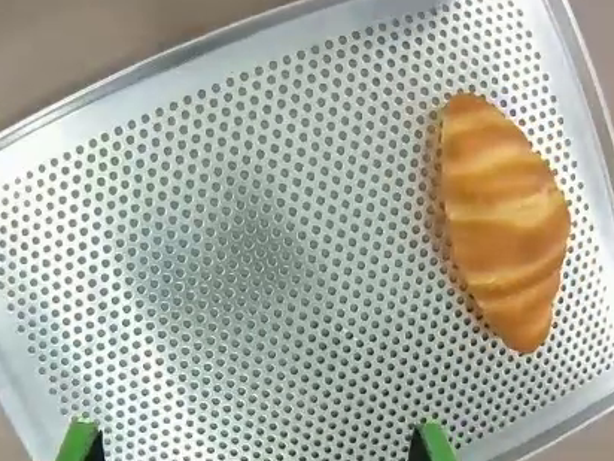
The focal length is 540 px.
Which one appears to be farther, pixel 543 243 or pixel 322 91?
pixel 322 91

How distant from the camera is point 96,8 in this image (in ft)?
0.879

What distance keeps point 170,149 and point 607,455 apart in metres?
0.371

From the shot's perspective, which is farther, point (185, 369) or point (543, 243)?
point (185, 369)

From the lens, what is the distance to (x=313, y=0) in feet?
0.888

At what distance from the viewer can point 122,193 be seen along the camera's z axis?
0.915 ft

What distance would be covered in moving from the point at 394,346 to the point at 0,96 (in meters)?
0.268

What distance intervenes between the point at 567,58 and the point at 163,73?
241 mm

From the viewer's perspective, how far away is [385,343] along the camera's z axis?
0.305m

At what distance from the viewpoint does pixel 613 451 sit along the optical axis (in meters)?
0.340

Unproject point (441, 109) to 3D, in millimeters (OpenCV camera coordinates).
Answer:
(77, -69, 296)

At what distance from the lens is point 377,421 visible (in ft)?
1.015

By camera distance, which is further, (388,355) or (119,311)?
(388,355)

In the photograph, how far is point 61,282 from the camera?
0.916 feet

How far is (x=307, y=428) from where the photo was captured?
0.999ft

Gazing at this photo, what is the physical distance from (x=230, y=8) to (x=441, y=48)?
0.396ft

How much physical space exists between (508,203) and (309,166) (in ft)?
0.348

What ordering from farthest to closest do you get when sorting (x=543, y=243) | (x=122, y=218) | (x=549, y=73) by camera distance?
1. (x=549, y=73)
2. (x=122, y=218)
3. (x=543, y=243)

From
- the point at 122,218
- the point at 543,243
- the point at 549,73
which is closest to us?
the point at 543,243

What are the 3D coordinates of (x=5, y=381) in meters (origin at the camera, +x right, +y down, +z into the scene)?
(-0.179, 0.087, 0.278)

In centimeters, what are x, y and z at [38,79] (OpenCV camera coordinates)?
(-14.7, -8.7, 26.8)

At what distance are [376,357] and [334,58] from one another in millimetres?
169

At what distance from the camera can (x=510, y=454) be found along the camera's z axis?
1.045 ft
